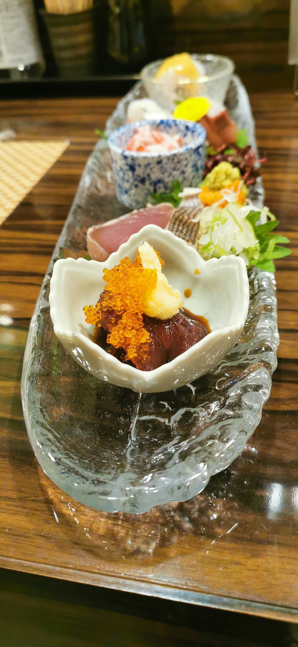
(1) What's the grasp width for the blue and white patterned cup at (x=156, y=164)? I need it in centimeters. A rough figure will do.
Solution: 6 cm
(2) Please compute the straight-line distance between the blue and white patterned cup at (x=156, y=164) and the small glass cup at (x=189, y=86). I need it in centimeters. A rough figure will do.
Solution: 17 cm
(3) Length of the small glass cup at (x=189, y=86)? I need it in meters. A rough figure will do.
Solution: 0.08 m
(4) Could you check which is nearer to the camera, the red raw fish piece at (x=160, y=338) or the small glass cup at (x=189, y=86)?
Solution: the red raw fish piece
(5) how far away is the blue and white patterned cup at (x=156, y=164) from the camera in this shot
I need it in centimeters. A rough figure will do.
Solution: 37 cm
